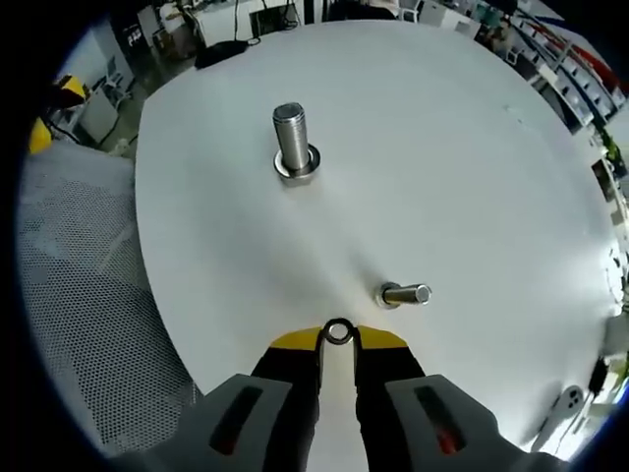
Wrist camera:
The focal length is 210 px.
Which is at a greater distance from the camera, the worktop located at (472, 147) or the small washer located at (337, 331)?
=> The worktop is more distant.
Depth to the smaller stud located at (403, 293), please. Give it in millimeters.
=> The camera is 102 mm from the smaller stud located at (403, 293).
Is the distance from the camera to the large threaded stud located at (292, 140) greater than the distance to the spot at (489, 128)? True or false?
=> False
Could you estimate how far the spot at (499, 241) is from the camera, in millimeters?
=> That's 160 mm.
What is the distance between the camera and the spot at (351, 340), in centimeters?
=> Approximately 13.4 cm.
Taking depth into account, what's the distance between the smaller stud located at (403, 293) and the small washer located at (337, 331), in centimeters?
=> That's roughly 5.0 cm.
